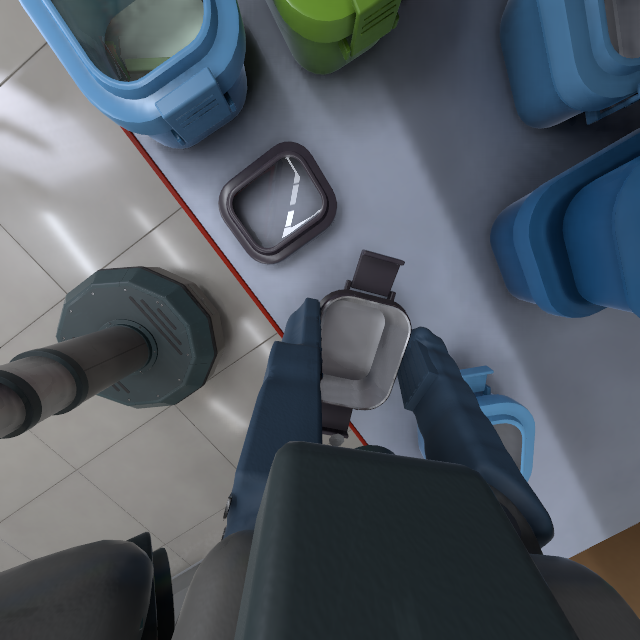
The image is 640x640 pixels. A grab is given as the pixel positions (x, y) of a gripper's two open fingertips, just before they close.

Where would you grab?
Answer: [[232, 242], [328, 173]]

